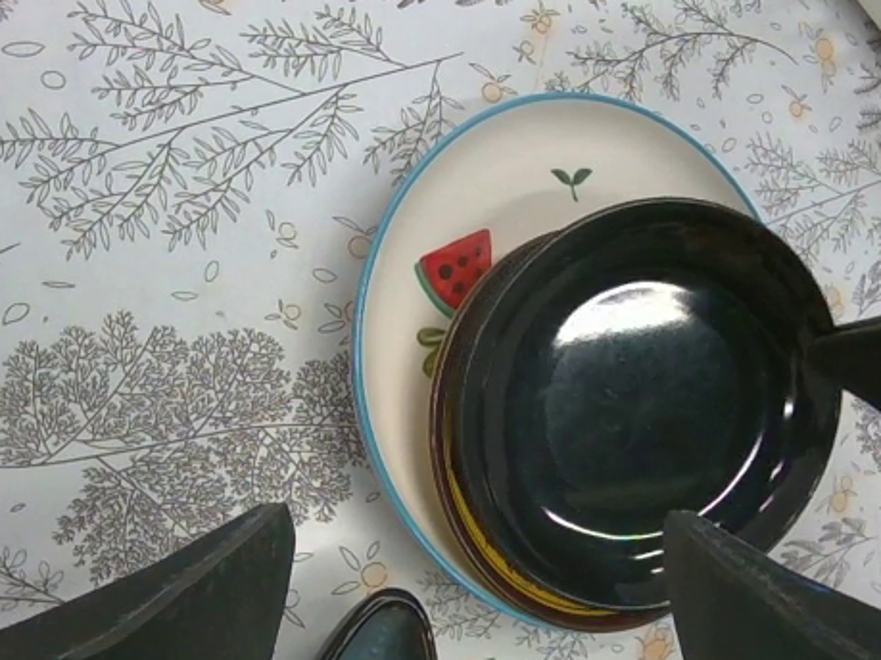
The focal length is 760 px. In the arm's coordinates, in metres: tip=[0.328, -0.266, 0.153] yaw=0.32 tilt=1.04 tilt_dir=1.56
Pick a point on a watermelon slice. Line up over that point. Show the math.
Watermelon slice: at (448, 271)
Where the gripper would land: (301, 513)
Offset right in the picture ≈ 0.044 m
Offset up in the picture ≈ 0.086 m
Picture right, in the arm's axes = (cos(yaw), sin(yaw)) = (cos(0.32), sin(0.32)) = (0.949, 0.315)
Picture up, in the arm's axes = (-sin(yaw), cos(yaw)) = (-0.315, 0.949)
Move = offset right · picture right + offset up · picture up = 0.044 · (0.949, 0.315) + 0.086 · (-0.315, 0.949) = (0.015, 0.095) m
Target = tip + move = (0.328, -0.266) + (0.015, 0.095) = (0.343, -0.171) m
Length of the move = √(0.015² + 0.095²) = 0.096 m
Lined up to begin with (within 0.02 m)? 0.096 ≥ 0.02, so no
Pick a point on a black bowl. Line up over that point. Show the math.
Black bowl: at (636, 386)
Where the gripper would land: (301, 513)
Offset right in the picture ≈ 0.108 m
Offset up in the picture ≈ 0.045 m
Picture right, in the arm's axes = (cos(yaw), sin(yaw)) = (cos(0.32), sin(0.32)) = (0.949, 0.315)
Picture up, in the arm's axes = (-sin(yaw), cos(yaw)) = (-0.315, 0.949)
Move = offset right · picture right + offset up · picture up = 0.108 · (0.949, 0.315) + 0.045 · (-0.315, 0.949) = (0.088, 0.077) m
Target = tip + move = (0.328, -0.266) + (0.088, 0.077) = (0.416, -0.189) m
Length of the move = √(0.088² + 0.077²) = 0.117 m
Lined up to begin with (within 0.02 m)? 0.117 ≥ 0.02, so no
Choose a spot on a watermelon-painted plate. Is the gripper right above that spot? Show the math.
Watermelon-painted plate: at (538, 162)
Where the gripper would land: (301, 513)
Offset right in the picture ≈ 0.080 m
Offset up in the picture ≈ 0.133 m
Picture right, in the arm's axes = (cos(yaw), sin(yaw)) = (cos(0.32), sin(0.32)) = (0.949, 0.315)
Picture up, in the arm's axes = (-sin(yaw), cos(yaw)) = (-0.315, 0.949)
Move = offset right · picture right + offset up · picture up = 0.080 · (0.949, 0.315) + 0.133 · (-0.315, 0.949) = (0.034, 0.151) m
Target = tip + move = (0.328, -0.266) + (0.034, 0.151) = (0.362, -0.115) m
Length of the move = √(0.034² + 0.151²) = 0.155 m
Lined up (within 0.02 m)? 0.155 ≥ 0.02, so no
